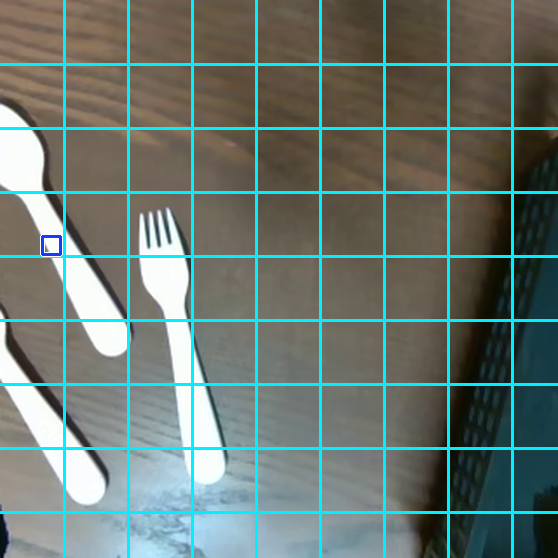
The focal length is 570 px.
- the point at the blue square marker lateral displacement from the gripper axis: 121 mm to the left
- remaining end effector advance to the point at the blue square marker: 242 mm
